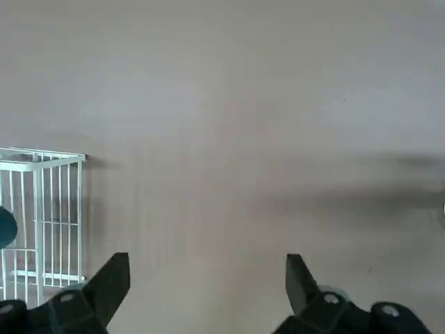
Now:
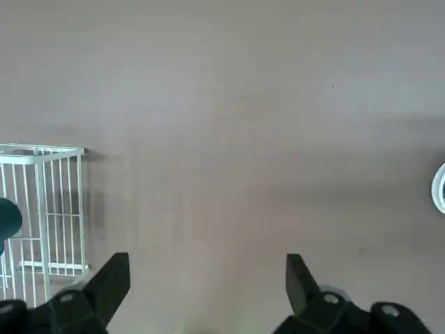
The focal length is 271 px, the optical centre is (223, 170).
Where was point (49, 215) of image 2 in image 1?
[46, 223]
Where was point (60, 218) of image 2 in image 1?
[57, 226]
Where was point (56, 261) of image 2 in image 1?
[51, 271]
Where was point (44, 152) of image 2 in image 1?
[43, 158]
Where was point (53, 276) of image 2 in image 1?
[47, 287]
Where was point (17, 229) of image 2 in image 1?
[12, 238]
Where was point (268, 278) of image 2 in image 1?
[272, 294]
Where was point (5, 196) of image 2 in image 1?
[1, 204]
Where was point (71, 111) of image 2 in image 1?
[73, 116]
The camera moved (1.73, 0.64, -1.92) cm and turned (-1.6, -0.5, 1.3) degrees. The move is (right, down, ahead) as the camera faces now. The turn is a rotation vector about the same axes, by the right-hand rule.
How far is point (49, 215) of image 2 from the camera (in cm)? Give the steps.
Match in image 1: (46, 223)
Lens distortion: small
Corrected for the turn = (46, 223) rotated by (1.6, 0.5, -1.3) degrees = (51, 219)
Shift in y = 219 − 215 = 4 px, too small to triangulate
Estimated depth ≈ 65.4 cm
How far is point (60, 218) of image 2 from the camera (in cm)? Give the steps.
Match in image 1: (57, 226)
Lens distortion: small
Corrected for the turn = (57, 226) rotated by (1.6, 0.5, -1.3) degrees = (62, 222)
Shift in y = 222 − 218 = 4 px, too small to triangulate
Estimated depth ≈ 65.5 cm
